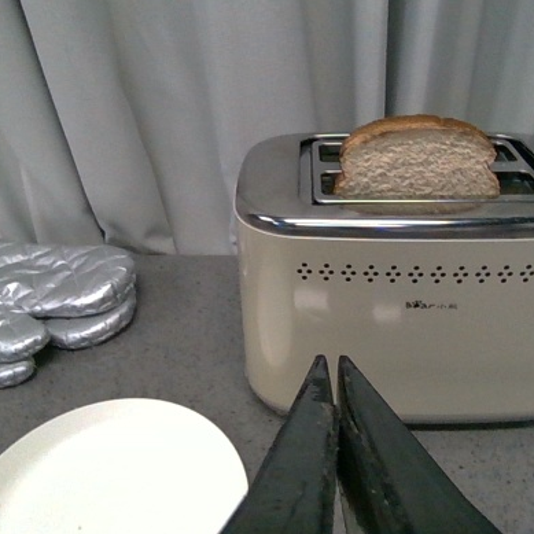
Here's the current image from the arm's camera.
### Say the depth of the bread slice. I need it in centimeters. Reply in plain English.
The estimated depth of the bread slice from the camera is 33.6 centimeters.

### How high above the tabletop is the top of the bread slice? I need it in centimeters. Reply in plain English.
The top of the bread slice is 22.6 centimeters above the tabletop.

